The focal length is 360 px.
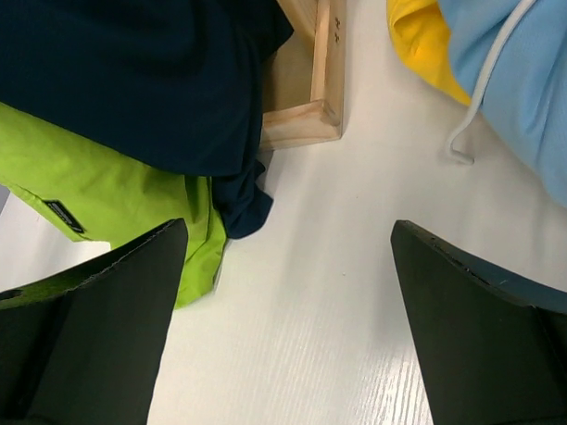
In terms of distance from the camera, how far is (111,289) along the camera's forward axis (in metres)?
0.093

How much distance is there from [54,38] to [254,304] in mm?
285

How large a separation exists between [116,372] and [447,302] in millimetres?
92

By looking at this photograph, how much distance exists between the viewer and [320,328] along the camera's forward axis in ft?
1.141

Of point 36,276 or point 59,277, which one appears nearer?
point 59,277

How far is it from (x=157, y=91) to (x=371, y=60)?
0.929 ft

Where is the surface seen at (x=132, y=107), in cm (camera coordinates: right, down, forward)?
(-10.3, -7.2, 24.9)

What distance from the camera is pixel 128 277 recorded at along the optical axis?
0.102 m

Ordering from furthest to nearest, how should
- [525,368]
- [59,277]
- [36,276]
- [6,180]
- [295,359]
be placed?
[36,276] > [295,359] > [6,180] > [59,277] > [525,368]

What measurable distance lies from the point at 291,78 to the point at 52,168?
30.4 centimetres

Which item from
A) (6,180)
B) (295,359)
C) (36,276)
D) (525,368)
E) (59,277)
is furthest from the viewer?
(36,276)

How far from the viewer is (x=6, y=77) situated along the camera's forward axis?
192 mm

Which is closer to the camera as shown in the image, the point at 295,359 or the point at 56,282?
the point at 56,282

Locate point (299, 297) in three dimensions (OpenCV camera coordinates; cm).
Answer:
(1.6, 8.6, 36.8)

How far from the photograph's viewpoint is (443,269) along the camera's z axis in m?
0.104

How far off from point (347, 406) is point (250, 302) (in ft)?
0.461

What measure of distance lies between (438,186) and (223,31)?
0.245 metres

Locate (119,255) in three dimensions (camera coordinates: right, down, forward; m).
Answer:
(-0.051, 0.013, 0.112)

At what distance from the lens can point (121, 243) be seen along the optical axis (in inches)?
12.72

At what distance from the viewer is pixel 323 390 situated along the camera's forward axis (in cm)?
32.6

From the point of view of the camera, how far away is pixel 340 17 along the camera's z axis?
43.8cm

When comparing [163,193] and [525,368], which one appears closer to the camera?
[525,368]

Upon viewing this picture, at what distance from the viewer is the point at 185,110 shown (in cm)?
28.5
